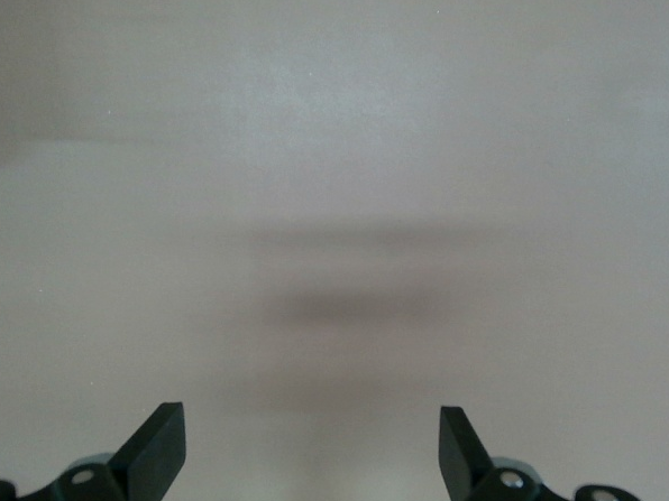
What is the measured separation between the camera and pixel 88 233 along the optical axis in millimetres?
546

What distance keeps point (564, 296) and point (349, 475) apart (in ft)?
1.258

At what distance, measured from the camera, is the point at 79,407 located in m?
0.591

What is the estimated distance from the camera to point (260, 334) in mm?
568

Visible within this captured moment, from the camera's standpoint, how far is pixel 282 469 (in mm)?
606

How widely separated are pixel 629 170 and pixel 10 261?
781 millimetres

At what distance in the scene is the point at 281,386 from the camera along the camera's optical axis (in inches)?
22.90

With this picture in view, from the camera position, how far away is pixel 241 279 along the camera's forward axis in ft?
1.819

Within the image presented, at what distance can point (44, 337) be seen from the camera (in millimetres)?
572

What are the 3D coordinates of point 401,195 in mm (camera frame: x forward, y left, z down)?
(532, -82, -67)

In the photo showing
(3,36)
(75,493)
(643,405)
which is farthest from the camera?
(643,405)

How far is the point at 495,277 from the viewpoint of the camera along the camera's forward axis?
55.1 centimetres

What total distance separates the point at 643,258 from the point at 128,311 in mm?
667

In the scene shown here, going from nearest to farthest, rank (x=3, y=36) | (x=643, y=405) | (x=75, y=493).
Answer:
(x=75, y=493)
(x=3, y=36)
(x=643, y=405)

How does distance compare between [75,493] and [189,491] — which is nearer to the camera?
[75,493]

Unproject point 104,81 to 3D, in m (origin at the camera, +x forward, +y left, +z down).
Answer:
(0.511, 0.267, -0.197)

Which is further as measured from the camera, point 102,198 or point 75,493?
point 102,198

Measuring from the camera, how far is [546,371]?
1.883ft

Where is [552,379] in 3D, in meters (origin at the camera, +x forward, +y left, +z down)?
(0.576, -0.296, 0.175)

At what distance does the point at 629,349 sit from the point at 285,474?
1.647 ft

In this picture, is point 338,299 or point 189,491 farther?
point 189,491

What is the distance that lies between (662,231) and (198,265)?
1.937 ft

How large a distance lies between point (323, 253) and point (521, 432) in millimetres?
373
